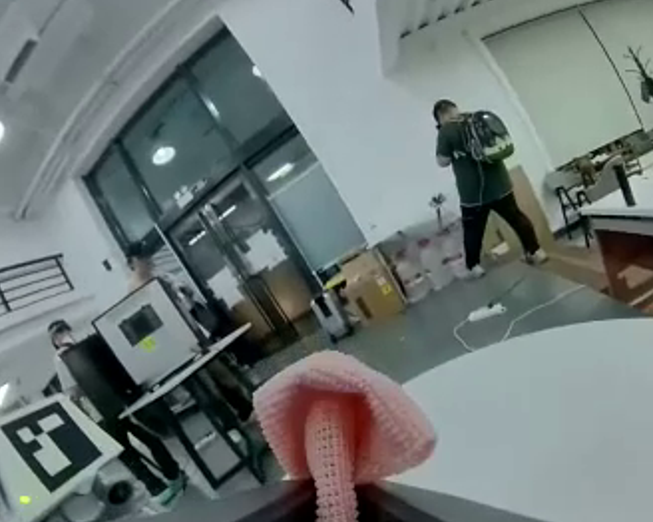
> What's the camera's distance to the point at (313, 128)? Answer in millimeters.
3759
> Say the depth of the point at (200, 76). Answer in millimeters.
4189
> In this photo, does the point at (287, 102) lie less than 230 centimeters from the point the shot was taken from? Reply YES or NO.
NO
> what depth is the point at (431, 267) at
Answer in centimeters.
311.2
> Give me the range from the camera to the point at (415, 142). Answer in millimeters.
3526
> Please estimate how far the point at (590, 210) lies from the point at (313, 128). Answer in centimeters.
323.7
